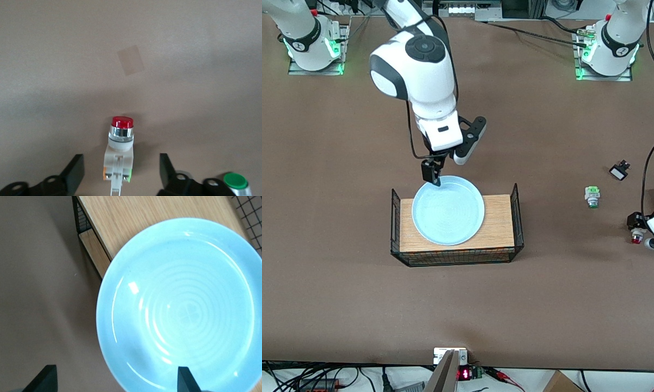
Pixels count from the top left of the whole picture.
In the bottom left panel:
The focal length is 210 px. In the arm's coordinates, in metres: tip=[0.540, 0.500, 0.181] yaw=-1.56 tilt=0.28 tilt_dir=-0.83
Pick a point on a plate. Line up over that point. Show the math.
Plate: at (187, 314)
Spot straight below the gripper: (116, 365)
Error right in the image ≈ 0.072 m
Error up in the image ≈ 0.043 m
Image right, in the arm's axes = (cos(yaw), sin(yaw)) = (cos(-1.56), sin(-1.56)) = (0.011, -1.000)
Image up, in the arm's axes = (-sin(yaw), cos(yaw)) = (1.000, 0.011)
Move = error right × image right + error up × image up = 0.072 × (0.011, -1.000) + 0.043 × (1.000, 0.011) = (0.044, -0.072) m
Goal = tip + move = (0.540, 0.500) + (0.044, -0.072) = (0.584, 0.428) m
Distance to move = √(0.044² + (-0.072)²) = 0.084 m
Lined up before moving (within 0.02 m)? 0.084 ≥ 0.02, so no
